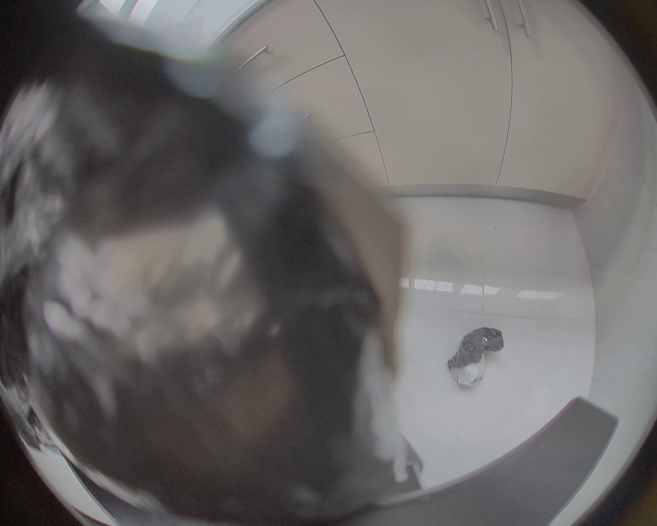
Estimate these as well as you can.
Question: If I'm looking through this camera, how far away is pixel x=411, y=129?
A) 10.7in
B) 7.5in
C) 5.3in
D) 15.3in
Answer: D) 15.3in

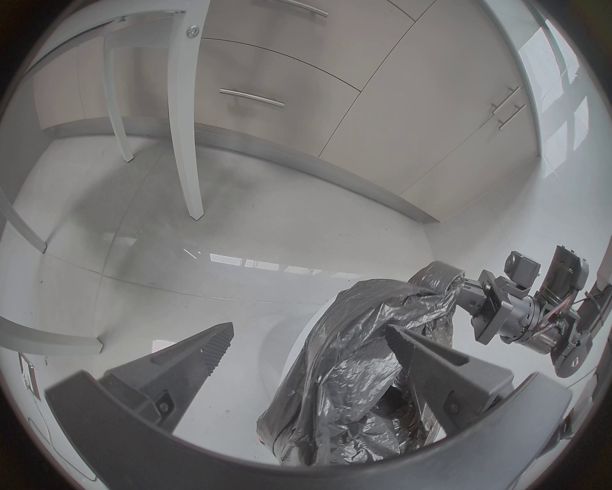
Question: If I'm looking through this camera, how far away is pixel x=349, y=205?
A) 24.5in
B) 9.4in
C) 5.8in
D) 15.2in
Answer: A) 24.5in

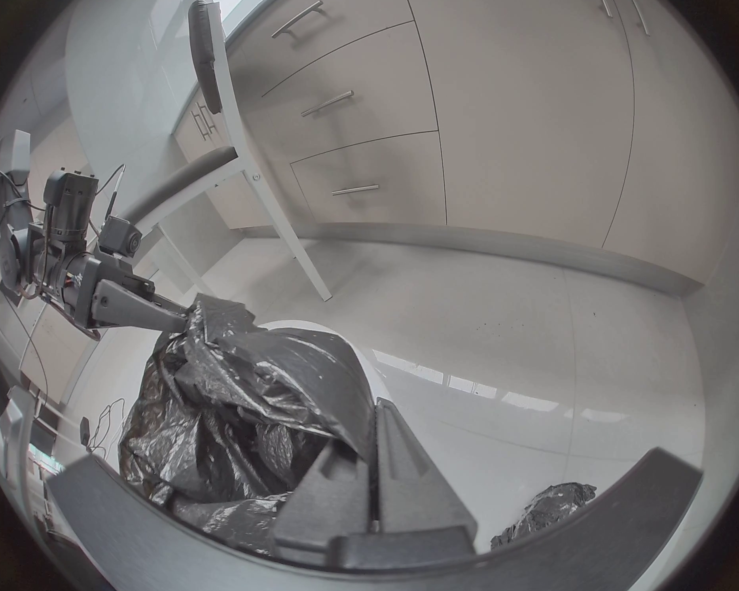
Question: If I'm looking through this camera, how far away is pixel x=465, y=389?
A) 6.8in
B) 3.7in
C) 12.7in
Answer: C) 12.7in

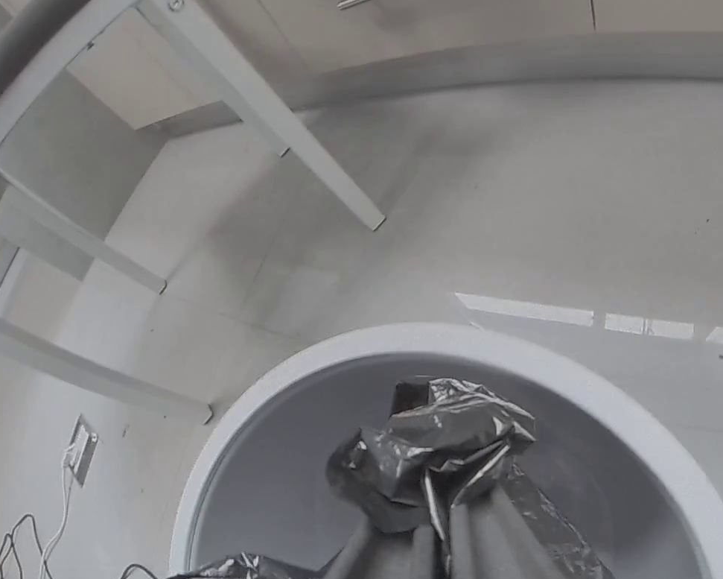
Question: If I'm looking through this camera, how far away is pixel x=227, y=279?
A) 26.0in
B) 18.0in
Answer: A) 26.0in

